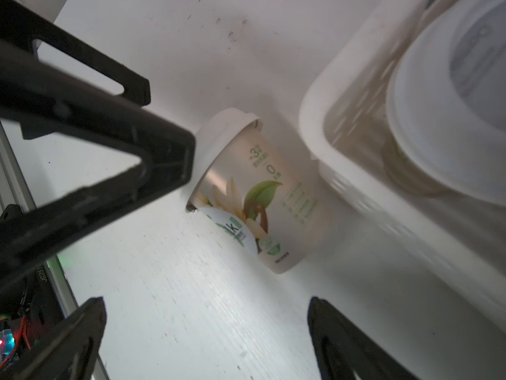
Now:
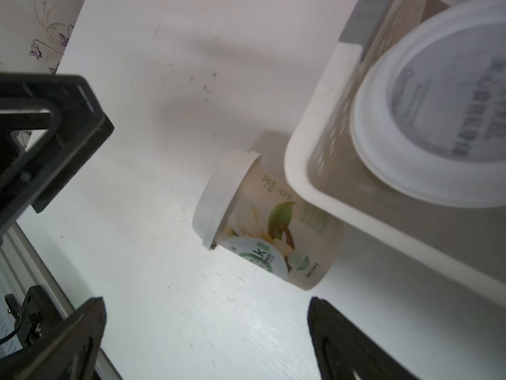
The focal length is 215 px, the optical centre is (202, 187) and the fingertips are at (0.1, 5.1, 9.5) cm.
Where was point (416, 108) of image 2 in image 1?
[478, 77]
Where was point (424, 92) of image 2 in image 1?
[493, 59]
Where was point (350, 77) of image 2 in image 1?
[406, 20]
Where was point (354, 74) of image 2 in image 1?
[413, 19]
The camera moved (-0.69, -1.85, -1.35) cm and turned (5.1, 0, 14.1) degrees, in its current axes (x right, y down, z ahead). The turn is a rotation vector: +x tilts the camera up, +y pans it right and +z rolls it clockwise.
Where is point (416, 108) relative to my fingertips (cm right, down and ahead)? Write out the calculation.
In image 1: (478, 77)
Lens distortion: small
Corrected for the turn = (478, 77) rotated by (-5.1, 0, -14.1) degrees = (433, 41)
Disparity in y = 41 − 108 = -67 px
Pixels from centre = 41 − 187 = -146 px
Depth = (focal length × move down − pixels from centre × move ahead) ÷ disparity = (215 × (-1.85) − (-146) × (-1.35)) ÷ (-67) = (-397.75 − 197.1) ÷ (-67) = -594.85 ÷ (-67) = 8.9 cm
Right of the camera ≈ 8.9 cm
Down from the camera ≈ -3.0 cm
From the fingertips = (right, down, depth) − fingertips = (8.9, -3.0, 8.9) − (0.1, 5.1, 9.5) = (8.8, -8.1, -0.6) cm
Is that point where the fingertips would close? no
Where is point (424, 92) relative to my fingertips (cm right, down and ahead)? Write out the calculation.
In image 1: (493, 59)
Lens distortion: small
Corrected for the turn = (493, 59) rotated by (-5.1, 0, -14.1) degrees = (440, 22)
Disparity in y = 22 − 92 = -70 px
Pixels from centre = 22 − 187 = -165 px
Depth = (focal length × move down − pixels from centre × move ahead) ÷ disparity = (215 × (-1.85) − (-165) × (-1.35)) ÷ (-70) = (-397.75 − 222.75) ÷ (-70) = -620.5 ÷ (-70) = 8.9 cm
Right of the camera ≈ 9.2 cm
Down from the camera ≈ -3.7 cm
From the fingertips = (right, down, depth) − fingertips = (9.2, -3.7, 8.9) − (0.1, 5.1, 9.5) = (9.1, -8.8, -0.6) cm
Is that point where the fingertips would close? no
